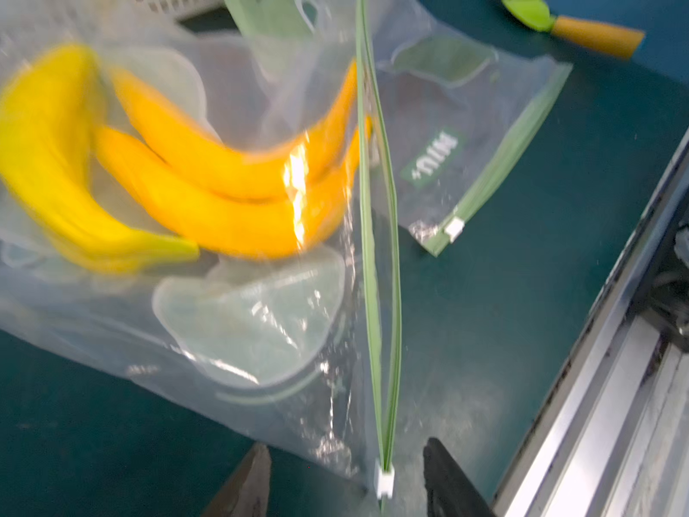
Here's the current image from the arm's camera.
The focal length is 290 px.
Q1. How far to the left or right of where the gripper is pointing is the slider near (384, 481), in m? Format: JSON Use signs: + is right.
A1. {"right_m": 0.020}

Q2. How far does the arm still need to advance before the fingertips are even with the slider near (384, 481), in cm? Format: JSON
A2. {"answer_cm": 3.0}

